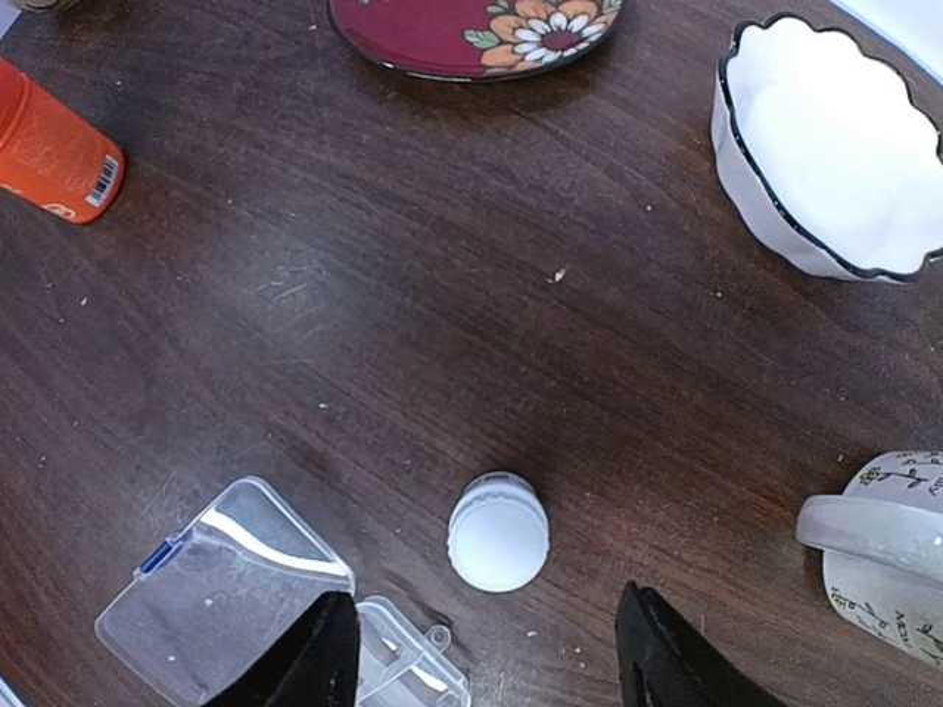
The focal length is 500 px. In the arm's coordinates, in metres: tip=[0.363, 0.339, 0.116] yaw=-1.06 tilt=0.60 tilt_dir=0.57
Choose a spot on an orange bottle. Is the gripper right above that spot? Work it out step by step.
Orange bottle: pixel (61, 162)
Spot straight below the gripper: (492, 566)
Offset right in the picture: about -0.211 m
Offset up in the picture: about 0.164 m
Picture right, in the arm's axes = (cos(yaw), sin(yaw)) = (cos(-1.06), sin(-1.06)) = (0.489, -0.872)
Picture up, in the arm's axes = (-sin(yaw), cos(yaw)) = (0.872, 0.489)
Move = offset right * picture right + offset up * picture up = -0.211 * (0.489, -0.872) + 0.164 * (0.872, 0.489) = (0.040, 0.264) m
Target = tip + move = (0.363, 0.339) + (0.040, 0.264) = (0.403, 0.603) m
Length of the move = sqrt(0.040^2 + 0.264^2) = 0.267 m
Lined up (within 0.02 m)? 0.267 >= 0.02, so no
